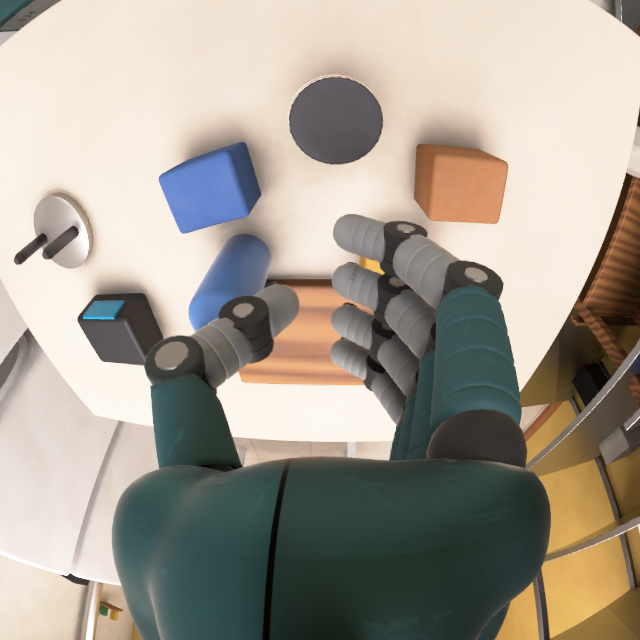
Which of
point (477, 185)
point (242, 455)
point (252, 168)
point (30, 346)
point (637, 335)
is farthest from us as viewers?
point (242, 455)

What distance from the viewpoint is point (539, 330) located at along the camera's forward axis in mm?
393

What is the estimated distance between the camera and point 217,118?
0.753 feet

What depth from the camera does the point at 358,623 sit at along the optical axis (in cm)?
1.8

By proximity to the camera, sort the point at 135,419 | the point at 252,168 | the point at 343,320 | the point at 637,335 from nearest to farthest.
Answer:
the point at 343,320, the point at 252,168, the point at 135,419, the point at 637,335

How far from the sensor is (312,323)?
1.210 feet

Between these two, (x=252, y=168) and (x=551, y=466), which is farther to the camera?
(x=551, y=466)

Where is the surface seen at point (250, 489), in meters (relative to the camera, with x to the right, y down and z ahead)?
(-0.009, 0.022, 0.034)

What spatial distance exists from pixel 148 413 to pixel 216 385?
608mm

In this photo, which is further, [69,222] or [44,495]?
[44,495]

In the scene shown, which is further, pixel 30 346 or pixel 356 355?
pixel 30 346

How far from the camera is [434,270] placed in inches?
3.33

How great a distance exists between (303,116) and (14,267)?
546 mm

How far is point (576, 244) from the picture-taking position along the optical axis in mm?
293

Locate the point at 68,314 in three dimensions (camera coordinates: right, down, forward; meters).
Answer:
(-0.426, -0.009, 0.393)

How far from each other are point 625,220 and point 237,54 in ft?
4.77

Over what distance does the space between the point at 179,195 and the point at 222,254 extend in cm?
7.3

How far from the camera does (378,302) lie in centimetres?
11.9

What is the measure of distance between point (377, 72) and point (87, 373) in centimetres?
69.3

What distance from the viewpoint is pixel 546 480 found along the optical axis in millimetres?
1868

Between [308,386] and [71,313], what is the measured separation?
42.4 cm

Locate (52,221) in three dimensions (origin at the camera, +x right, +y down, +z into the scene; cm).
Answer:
(-34.4, -12.7, 27.1)

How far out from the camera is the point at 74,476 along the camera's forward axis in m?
1.14
